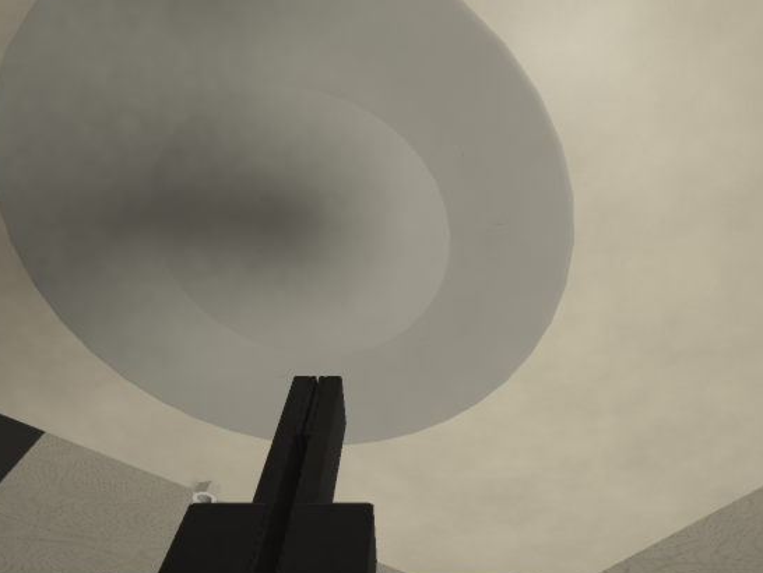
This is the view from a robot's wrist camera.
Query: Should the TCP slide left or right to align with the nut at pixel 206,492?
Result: I'm going with left.
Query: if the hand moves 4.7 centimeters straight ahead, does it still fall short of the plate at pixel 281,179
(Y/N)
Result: Y
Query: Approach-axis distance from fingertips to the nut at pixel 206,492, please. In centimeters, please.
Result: 11.5 centimeters from the fingertips.
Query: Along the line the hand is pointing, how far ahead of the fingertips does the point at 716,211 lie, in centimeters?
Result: 11.0 centimeters in the pointing direction.
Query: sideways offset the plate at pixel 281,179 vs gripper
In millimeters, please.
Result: That's 36 millimeters to the left.
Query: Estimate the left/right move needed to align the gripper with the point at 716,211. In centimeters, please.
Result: 16.6 centimeters to the right or so.
